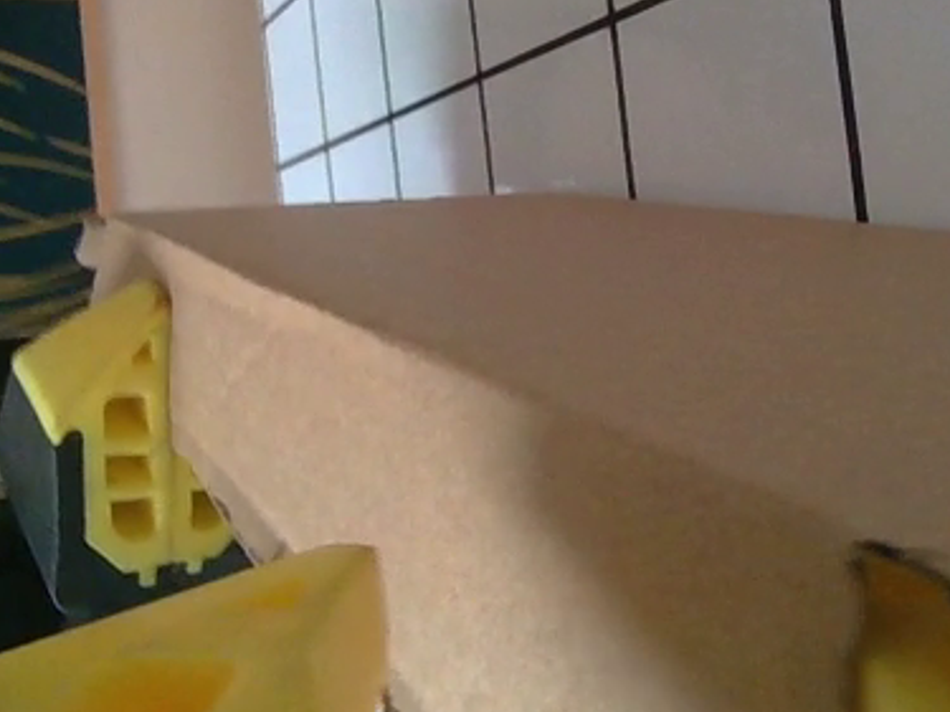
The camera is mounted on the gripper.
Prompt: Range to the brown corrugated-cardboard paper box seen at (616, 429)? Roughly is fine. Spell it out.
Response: Four inches

